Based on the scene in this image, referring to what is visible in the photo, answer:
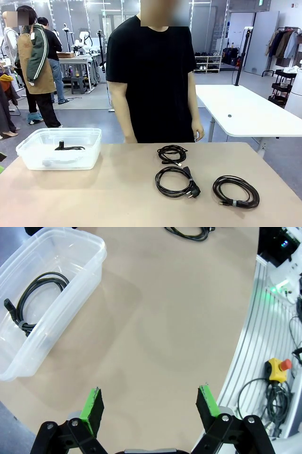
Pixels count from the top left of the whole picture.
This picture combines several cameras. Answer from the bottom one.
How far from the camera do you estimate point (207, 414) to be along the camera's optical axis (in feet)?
0.35

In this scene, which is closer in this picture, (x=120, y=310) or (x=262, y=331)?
(x=120, y=310)

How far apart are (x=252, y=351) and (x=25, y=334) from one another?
27.84 inches

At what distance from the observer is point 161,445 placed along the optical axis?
309 millimetres

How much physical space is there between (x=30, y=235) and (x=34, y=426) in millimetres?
649

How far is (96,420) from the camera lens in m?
0.11

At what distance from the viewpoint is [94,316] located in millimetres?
364

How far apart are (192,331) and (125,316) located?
0.517 ft

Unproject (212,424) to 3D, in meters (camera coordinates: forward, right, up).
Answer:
(0.090, 0.037, -0.049)

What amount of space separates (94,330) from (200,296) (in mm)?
274

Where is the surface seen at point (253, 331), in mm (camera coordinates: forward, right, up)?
(589, 404, 47)

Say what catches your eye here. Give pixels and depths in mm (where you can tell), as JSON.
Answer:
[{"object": "bin", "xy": [85, 272], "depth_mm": 269}, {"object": "yellow stop button", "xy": [277, 369], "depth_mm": 491}, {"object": "cable", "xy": [34, 296]}]

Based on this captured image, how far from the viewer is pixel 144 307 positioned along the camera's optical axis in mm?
388

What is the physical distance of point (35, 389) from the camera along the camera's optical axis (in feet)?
0.99

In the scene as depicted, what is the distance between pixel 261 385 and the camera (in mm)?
532

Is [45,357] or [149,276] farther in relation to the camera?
[149,276]

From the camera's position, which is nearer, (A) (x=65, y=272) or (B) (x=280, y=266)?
(A) (x=65, y=272)

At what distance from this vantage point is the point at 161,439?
312mm
